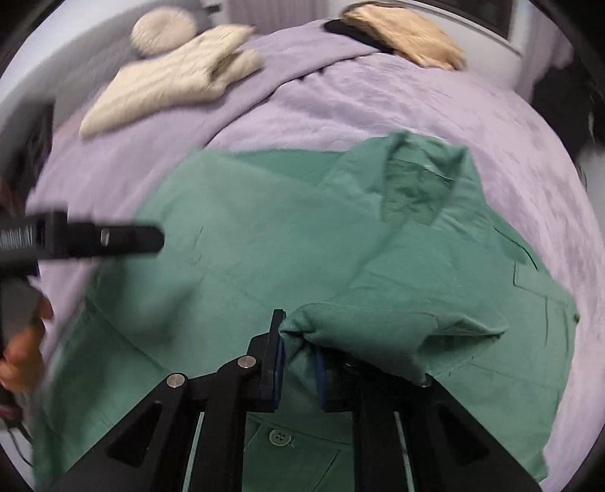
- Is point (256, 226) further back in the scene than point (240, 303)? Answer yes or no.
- yes
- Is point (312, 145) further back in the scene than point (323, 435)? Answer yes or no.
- yes
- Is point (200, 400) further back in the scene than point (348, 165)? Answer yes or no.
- no
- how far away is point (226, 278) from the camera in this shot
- 6 in
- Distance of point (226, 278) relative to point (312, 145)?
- 7 in
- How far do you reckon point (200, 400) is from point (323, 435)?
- 4 in
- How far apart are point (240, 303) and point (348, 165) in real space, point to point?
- 6 in
